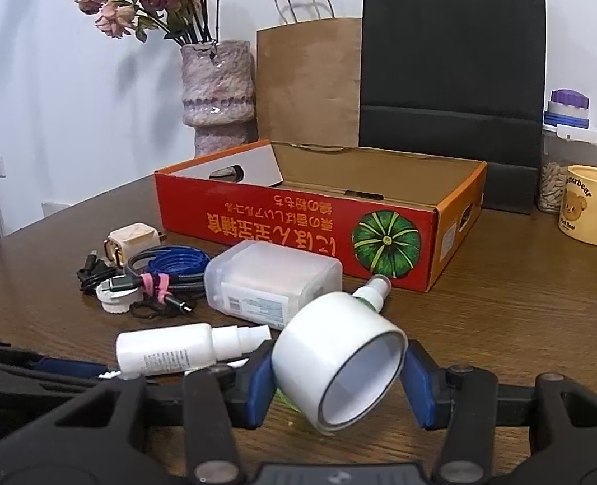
1. From this vantage point, how far off is the point at (x=27, y=233)? Answer in a sentence.
Its depth is about 52.7cm.
2. Depth of the point at (x=322, y=138) from the viewer? Answer in a sentence.
The point at (x=322, y=138) sits about 64.7cm away.
3. Distance of the point at (x=36, y=114) relative to the point at (x=301, y=64)? Answer in a sentence.
The distance is about 103.7cm.
4. I'd like to know the distance between the point at (x=27, y=233) and the point at (x=322, y=138). Tell me briefly.
About 48.3cm.
5. Estimate the camera's range to the point at (x=234, y=194). Answer in a sentence.
The depth is 40.1cm.
